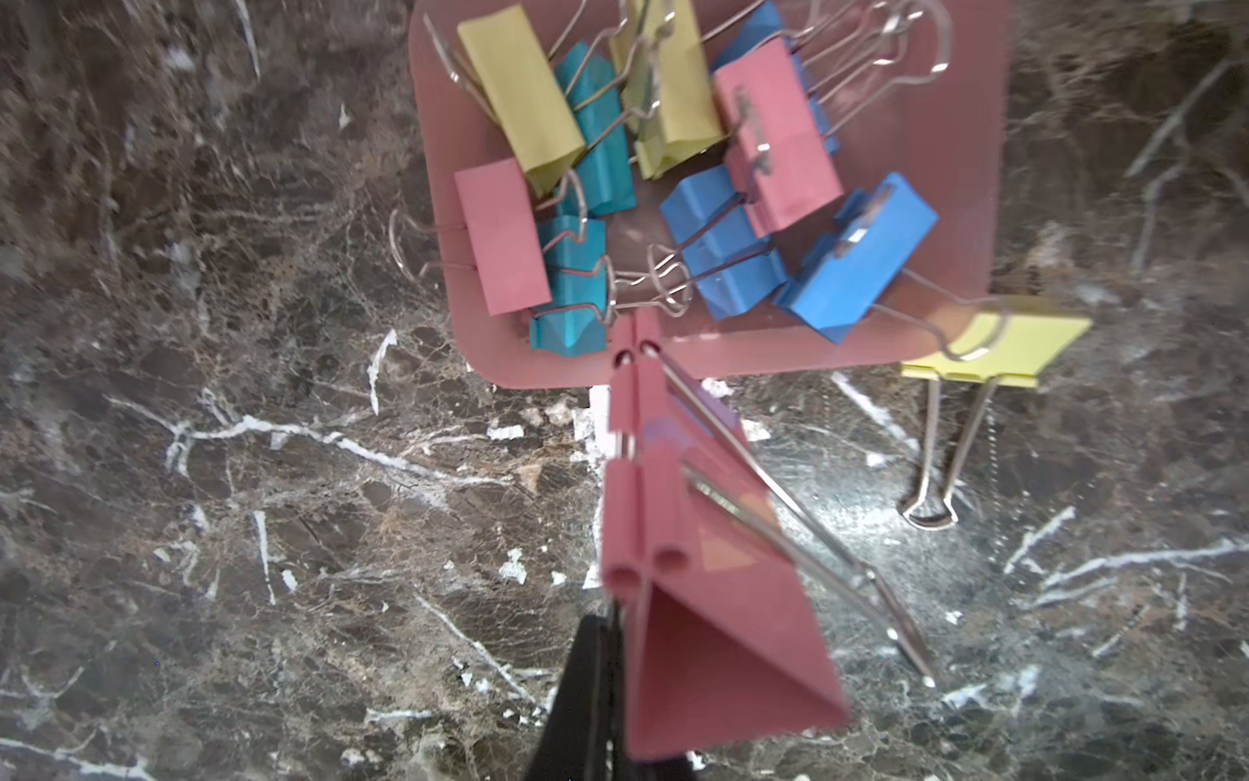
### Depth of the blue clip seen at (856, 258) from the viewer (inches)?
5.9 in

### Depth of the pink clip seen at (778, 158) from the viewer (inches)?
5.6 in

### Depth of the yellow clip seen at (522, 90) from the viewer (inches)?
6.0 in

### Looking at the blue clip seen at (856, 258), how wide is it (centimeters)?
2.6 cm

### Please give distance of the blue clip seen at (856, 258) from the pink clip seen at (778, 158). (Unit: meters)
0.042 m

